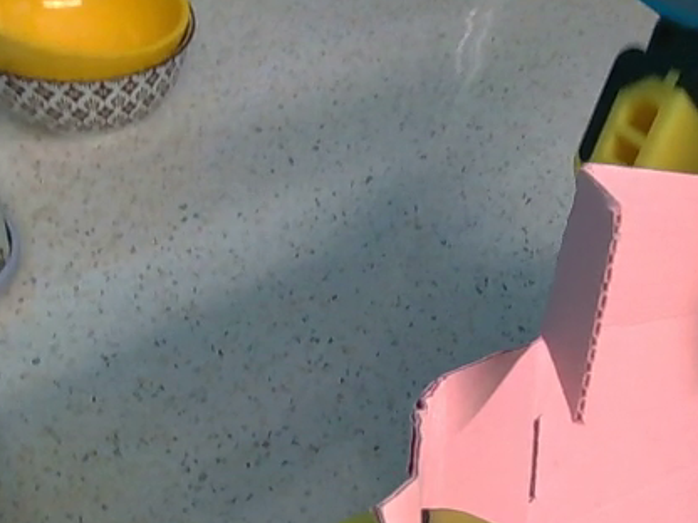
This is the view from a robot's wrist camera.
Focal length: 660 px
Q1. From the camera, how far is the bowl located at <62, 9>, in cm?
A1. 37.0

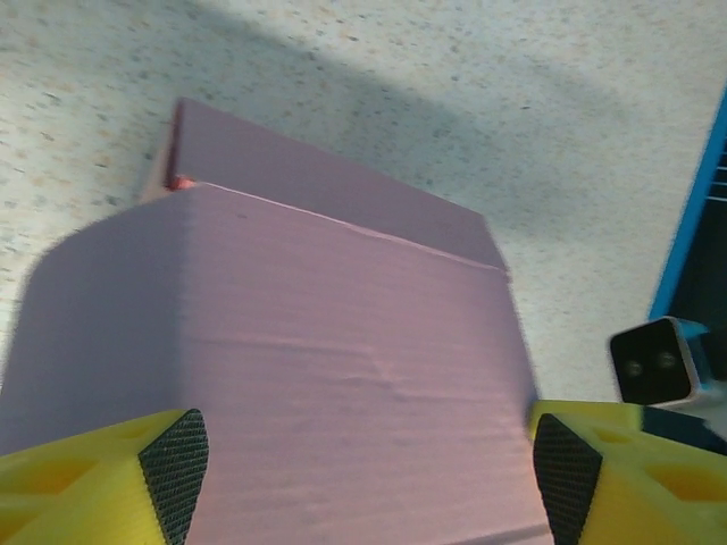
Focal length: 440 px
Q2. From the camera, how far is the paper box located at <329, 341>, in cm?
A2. 13.1

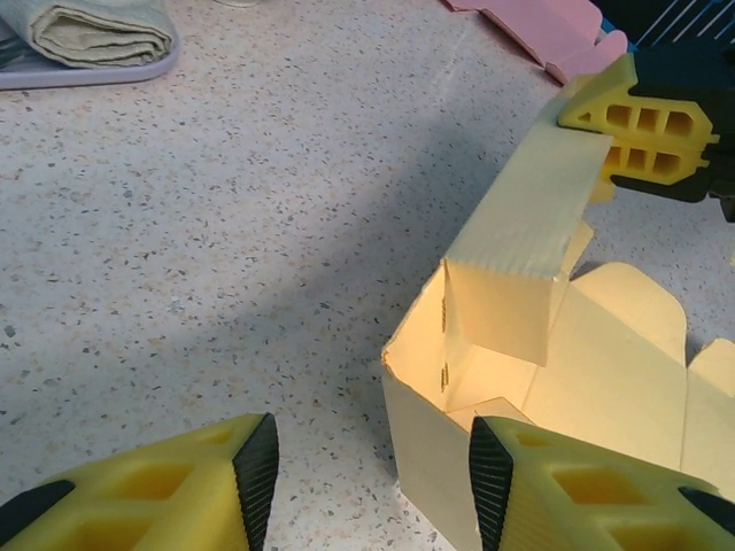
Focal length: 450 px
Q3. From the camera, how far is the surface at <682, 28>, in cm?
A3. 59.1

